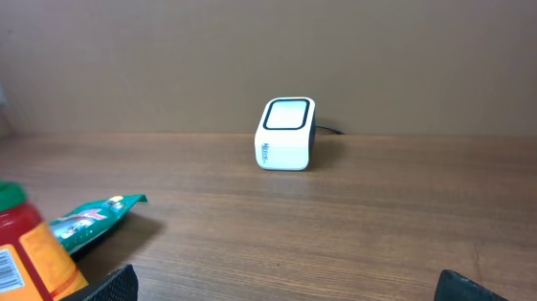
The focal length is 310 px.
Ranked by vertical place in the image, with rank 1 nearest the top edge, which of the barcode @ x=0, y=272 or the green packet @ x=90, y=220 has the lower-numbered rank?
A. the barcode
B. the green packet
B.
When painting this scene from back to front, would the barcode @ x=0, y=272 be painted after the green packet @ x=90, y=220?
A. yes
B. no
A.
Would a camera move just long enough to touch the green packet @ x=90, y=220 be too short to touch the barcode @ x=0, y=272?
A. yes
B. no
B.
